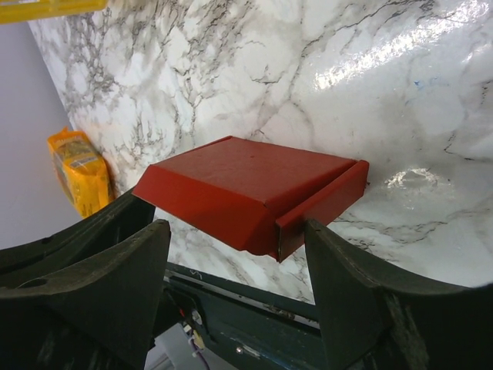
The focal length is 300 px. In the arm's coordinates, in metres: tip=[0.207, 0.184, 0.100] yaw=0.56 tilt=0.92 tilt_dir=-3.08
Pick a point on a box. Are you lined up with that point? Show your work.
Box: pixel (246, 181)
Where the gripper would land, going straight down: (236, 226)
Error right in the picture: about -0.013 m (measured parallel to the ground, though from here the point appears right of the landing spot)
Error up in the picture: about 0.014 m
Picture right, in the arm's axes = (cos(yaw), sin(yaw)) = (cos(0.56), sin(0.56)) = (0.847, 0.531)
Picture up, in the arm's axes = (-sin(yaw), cos(yaw)) = (-0.531, 0.847)
Move = error right * picture right + error up * picture up = -0.013 * (0.847, 0.531) + 0.014 * (-0.531, 0.847) = (-0.018, 0.005) m
Target = tip + move = (0.207, 0.184) + (-0.018, 0.005) = (0.189, 0.189) m
Distance to move = sqrt((-0.018)^2 + 0.005^2) = 0.019 m
Lined up (within 0.02 m)? 0.019 < 0.02, so yes
